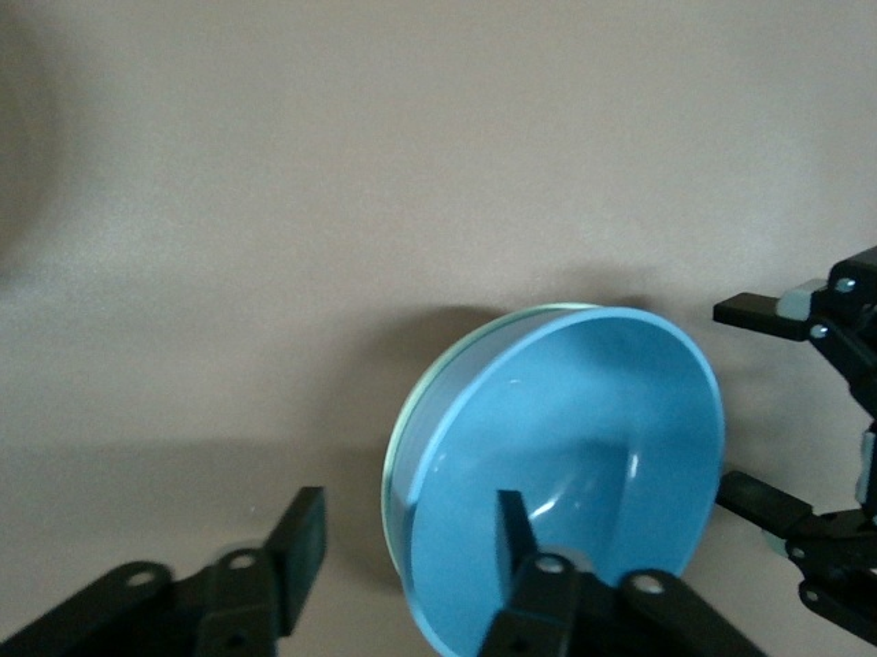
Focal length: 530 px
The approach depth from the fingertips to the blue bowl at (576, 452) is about 73mm.
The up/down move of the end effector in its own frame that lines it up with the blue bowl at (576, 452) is 3mm up.
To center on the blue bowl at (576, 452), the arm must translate right.
